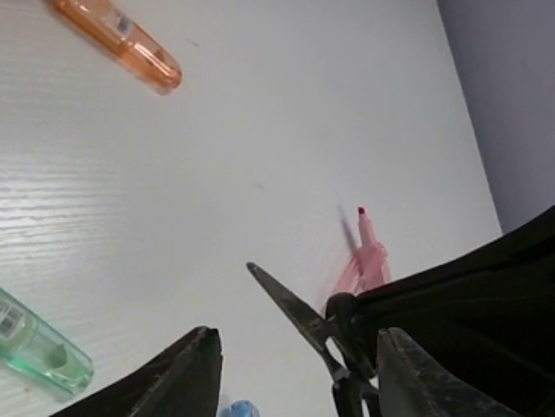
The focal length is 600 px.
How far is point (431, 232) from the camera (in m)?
0.613
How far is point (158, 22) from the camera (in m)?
0.384
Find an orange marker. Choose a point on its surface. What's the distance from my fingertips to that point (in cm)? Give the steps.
Where the fingertips would meet: pixel (297, 339), depth ≈ 14.9 cm
Orange marker: pixel (111, 26), depth ≈ 33.8 cm
Ahead = object depth - fingertip depth = 33.8 - 14.9 = 18.9 cm
Right of the fingertips ≈ -11.3 cm
Down from the fingertips ≈ -15.8 cm
Straight-line distance = √(ahead² + right² + down²) = √(18.9² + (-11.3)² + (-15.8)²) = 27.1 cm
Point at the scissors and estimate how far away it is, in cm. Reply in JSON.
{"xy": [339, 359], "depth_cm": 20.2}
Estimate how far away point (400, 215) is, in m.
0.573
